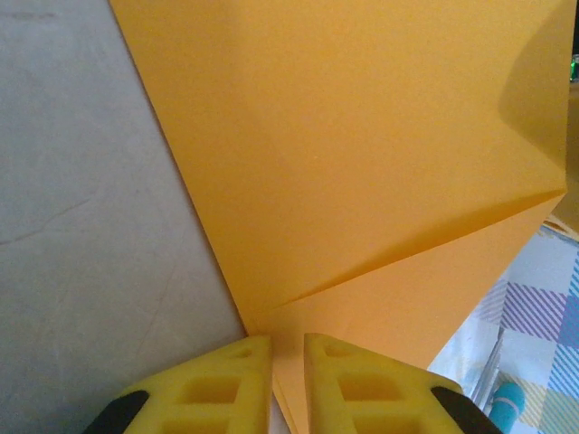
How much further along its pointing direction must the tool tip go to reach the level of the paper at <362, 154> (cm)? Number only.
2.5
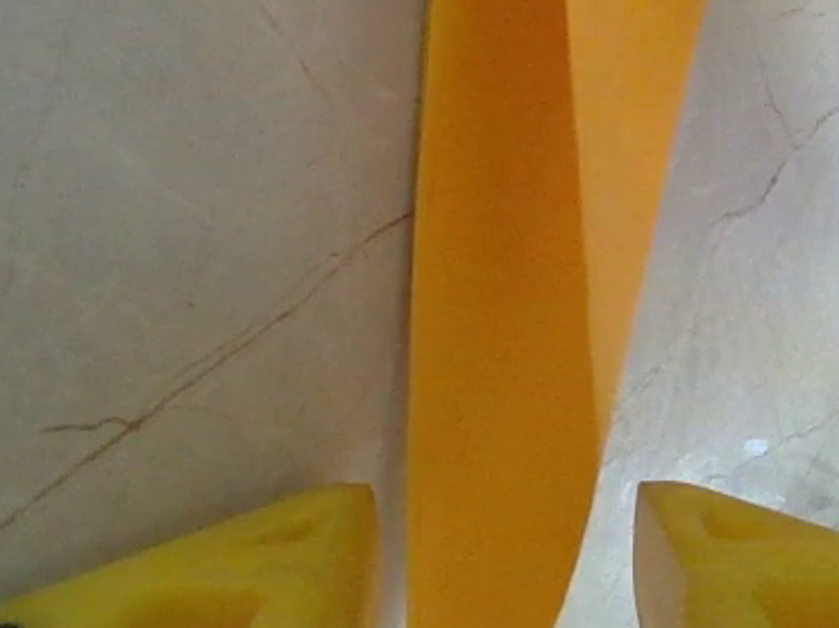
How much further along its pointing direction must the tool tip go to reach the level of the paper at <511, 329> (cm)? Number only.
1.6
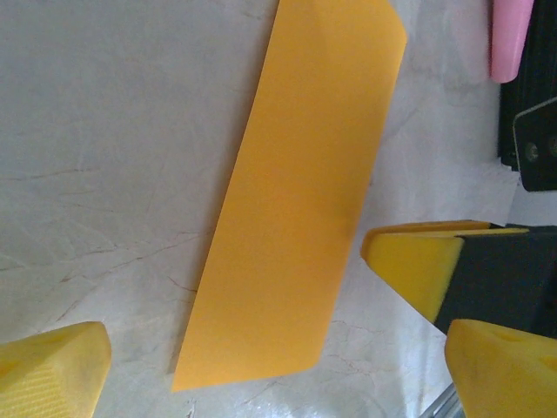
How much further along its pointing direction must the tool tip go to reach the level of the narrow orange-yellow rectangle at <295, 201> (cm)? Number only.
8.5
